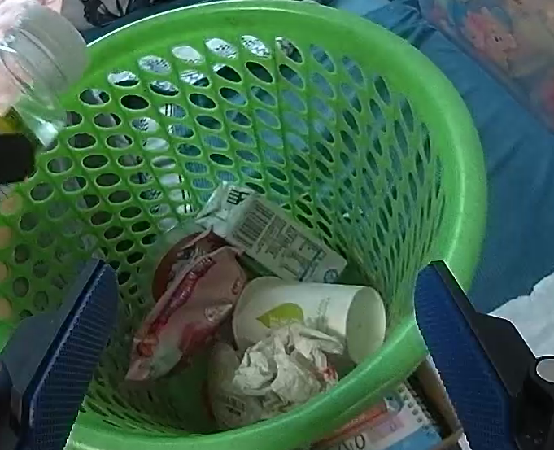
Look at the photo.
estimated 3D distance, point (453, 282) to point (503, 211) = 45 cm.
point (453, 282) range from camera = 10 cm.
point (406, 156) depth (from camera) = 28 cm.
